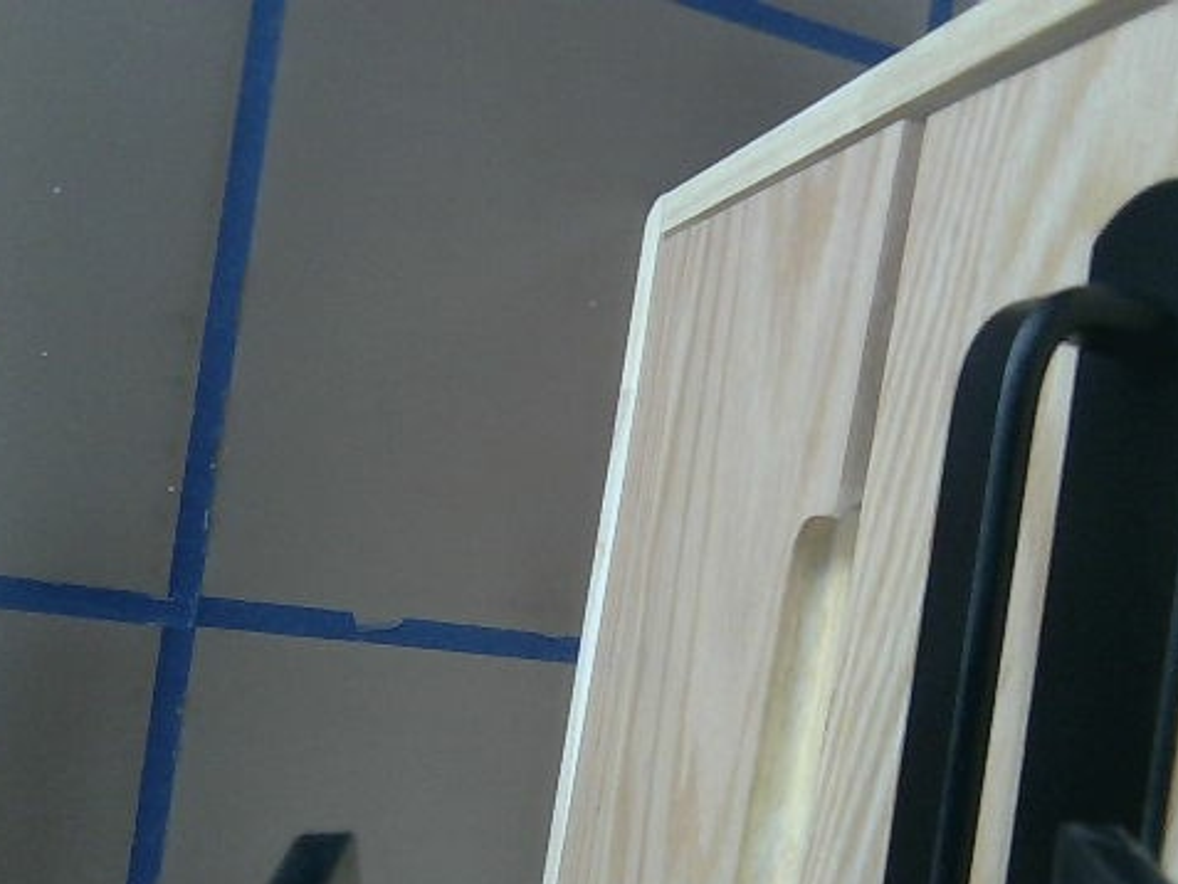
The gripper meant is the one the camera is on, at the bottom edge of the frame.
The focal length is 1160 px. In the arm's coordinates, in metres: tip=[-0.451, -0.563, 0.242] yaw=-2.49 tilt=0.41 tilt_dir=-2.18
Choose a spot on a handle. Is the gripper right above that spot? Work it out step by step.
Handle: at (1152, 309)
Going straight down, the gripper lands at: (395, 651)
Error right in the picture ≈ 0.076 m
Error up in the picture ≈ 0.078 m
Picture right, in the arm's axes = (cos(yaw), sin(yaw)) = (cos(-2.49), sin(-2.49)) = (-0.795, -0.606)
Picture up, in the arm's axes = (-sin(yaw), cos(yaw)) = (0.606, -0.795)
Move = error right × picture right + error up × picture up = 0.076 × (-0.795, -0.606) + 0.078 × (0.606, -0.795) = (-0.013, -0.108) m
Target = tip + move = (-0.451, -0.563) + (-0.013, -0.108) = (-0.464, -0.671) m
Length of the move = √((-0.013)² + (-0.108)²) = 0.109 m
Lined up (within 0.02 m)? 0.109 ≥ 0.02, so no
